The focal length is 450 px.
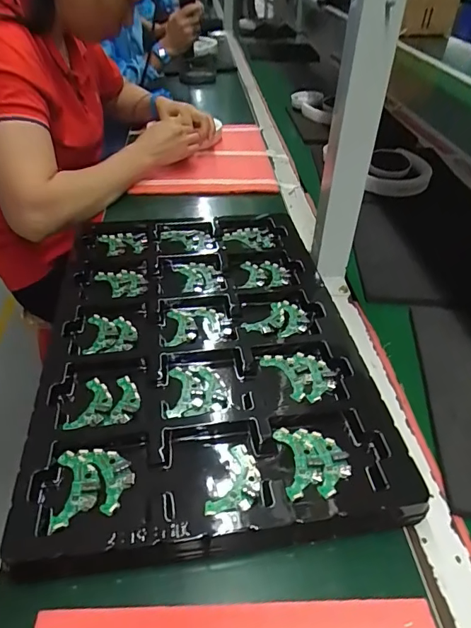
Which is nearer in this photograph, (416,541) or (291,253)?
(416,541)

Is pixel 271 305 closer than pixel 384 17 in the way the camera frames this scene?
No

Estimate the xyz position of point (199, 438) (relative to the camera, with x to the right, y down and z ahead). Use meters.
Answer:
(-0.030, 0.106, 0.383)

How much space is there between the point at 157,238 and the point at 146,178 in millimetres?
202

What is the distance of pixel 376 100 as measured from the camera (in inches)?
17.86

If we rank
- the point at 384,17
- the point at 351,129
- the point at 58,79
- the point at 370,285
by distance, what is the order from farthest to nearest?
1. the point at 58,79
2. the point at 370,285
3. the point at 351,129
4. the point at 384,17

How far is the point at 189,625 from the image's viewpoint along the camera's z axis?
283 mm

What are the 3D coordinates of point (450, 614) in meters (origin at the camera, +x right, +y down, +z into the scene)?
(0.144, 0.201, 0.300)

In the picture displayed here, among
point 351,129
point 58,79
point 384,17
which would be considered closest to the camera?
point 384,17

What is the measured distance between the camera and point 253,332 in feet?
1.57

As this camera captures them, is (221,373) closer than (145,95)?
Yes

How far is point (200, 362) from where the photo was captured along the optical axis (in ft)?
1.47

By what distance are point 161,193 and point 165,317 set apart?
13.86 inches

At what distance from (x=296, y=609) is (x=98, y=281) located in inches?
16.05

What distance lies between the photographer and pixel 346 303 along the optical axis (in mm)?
560

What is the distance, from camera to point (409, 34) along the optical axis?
2.05 m

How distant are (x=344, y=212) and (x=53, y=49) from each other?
1.750ft

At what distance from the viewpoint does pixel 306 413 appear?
39.9 centimetres

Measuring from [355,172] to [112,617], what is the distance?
46.2 cm

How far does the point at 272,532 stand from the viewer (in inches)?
12.47

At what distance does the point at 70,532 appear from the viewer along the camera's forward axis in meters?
0.32

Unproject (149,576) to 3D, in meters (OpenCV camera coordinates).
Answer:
(-0.063, 0.192, 0.328)

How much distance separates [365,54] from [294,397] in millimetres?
332
